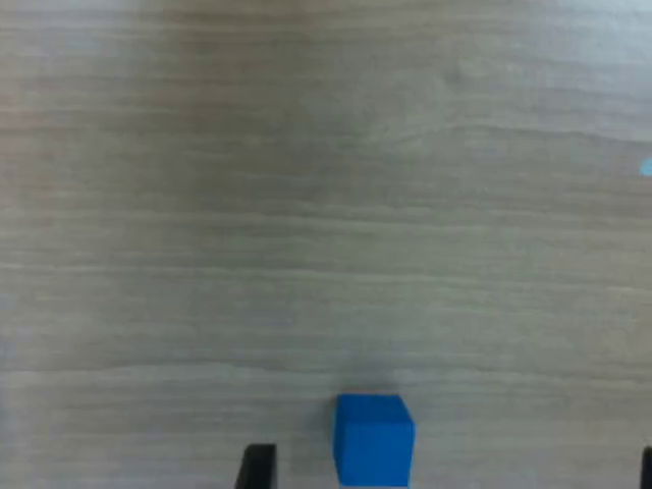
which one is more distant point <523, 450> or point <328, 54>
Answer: point <523, 450>
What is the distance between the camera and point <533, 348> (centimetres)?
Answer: 25.4
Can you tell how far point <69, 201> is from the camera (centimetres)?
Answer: 22.7
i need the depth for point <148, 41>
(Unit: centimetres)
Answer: 21.9
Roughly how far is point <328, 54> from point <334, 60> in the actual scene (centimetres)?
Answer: 0.3
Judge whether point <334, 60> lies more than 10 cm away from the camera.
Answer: Yes
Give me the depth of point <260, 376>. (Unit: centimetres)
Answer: 24.6
